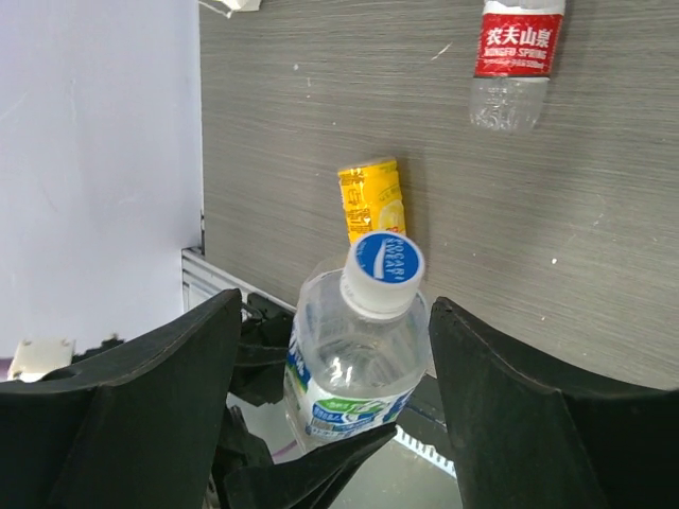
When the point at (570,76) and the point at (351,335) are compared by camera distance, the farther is the point at (570,76).
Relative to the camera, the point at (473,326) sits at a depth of 11.1 centimeters.
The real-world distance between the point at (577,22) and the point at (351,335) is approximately 34.8 centimeters.
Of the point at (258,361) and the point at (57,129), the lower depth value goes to the point at (258,361).
